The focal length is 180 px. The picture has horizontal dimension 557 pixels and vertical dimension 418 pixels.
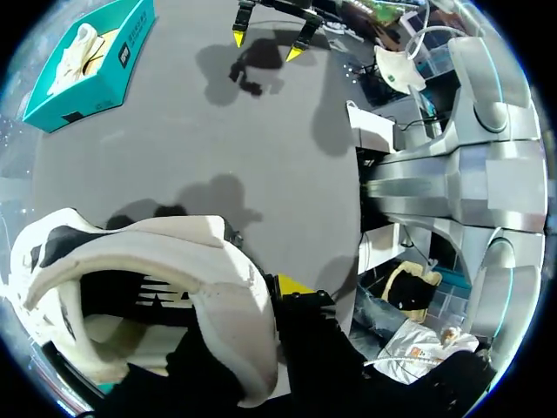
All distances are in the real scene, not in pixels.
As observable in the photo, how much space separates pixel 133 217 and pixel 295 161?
14.92 inches

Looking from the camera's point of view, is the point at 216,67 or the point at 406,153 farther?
the point at 406,153

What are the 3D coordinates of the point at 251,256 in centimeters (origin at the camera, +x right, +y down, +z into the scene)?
(-4.4, 10.5, 39.0)

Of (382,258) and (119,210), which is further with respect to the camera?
(382,258)

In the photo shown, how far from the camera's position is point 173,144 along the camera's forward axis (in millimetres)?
323

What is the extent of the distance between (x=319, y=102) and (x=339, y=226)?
1.132ft

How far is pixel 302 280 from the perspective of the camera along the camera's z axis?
43.6cm

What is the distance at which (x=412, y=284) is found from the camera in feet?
4.019

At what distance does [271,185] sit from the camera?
0.399 meters

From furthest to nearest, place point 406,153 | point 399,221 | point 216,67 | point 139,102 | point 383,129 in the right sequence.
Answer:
1. point 383,129
2. point 399,221
3. point 406,153
4. point 216,67
5. point 139,102

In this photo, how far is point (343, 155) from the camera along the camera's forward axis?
1.523 ft

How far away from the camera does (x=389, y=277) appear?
4.121 ft

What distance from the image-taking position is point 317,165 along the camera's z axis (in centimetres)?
43.7

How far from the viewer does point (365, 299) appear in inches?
40.24

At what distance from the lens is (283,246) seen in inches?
16.32

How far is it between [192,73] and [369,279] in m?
1.853

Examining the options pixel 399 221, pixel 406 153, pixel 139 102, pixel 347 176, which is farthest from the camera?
pixel 399 221

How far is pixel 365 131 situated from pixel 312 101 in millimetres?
510

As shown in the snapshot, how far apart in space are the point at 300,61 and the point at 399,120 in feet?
2.814

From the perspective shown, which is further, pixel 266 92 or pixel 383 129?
pixel 383 129

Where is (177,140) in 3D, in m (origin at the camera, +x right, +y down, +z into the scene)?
(-0.196, -0.139, 0.325)

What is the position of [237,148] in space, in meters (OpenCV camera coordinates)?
(-0.074, -0.126, 0.370)

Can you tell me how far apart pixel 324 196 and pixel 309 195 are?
0.143 ft
